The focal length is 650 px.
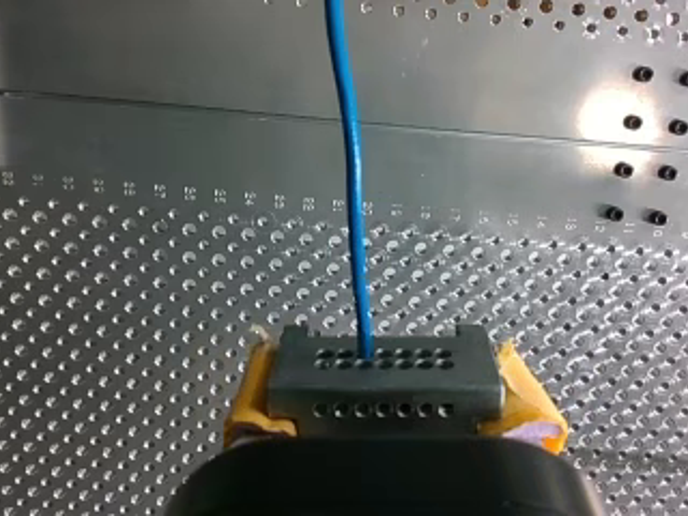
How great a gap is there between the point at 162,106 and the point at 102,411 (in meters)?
0.231

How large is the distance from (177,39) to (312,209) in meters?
0.135

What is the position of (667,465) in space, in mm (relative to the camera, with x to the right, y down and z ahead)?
(250, 160, 487)

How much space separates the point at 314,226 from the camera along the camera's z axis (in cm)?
44.6

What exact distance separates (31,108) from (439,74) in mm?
264

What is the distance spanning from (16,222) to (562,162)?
0.370 m

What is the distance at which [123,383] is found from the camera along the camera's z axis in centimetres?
48.4

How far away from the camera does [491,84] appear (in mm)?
415

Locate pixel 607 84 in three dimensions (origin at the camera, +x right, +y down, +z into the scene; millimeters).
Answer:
(169, -111, 412)

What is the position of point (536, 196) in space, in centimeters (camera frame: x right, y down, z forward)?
(13.0, -4.1, 43.4)

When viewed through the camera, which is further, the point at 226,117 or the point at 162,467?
the point at 162,467

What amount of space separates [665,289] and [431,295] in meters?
0.165

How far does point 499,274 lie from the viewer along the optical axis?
45.0 centimetres

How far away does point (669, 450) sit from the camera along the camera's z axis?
484 millimetres

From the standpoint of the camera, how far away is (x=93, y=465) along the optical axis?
506 mm

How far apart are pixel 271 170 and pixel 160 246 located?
0.311 feet

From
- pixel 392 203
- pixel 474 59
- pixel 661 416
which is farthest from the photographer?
pixel 661 416

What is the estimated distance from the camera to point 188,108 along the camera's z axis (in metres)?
0.428

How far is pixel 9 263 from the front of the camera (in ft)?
1.514

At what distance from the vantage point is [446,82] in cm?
41.6

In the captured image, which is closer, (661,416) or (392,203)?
(392,203)

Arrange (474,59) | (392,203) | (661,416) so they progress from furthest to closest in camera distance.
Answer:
1. (661,416)
2. (392,203)
3. (474,59)

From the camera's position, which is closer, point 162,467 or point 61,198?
point 61,198
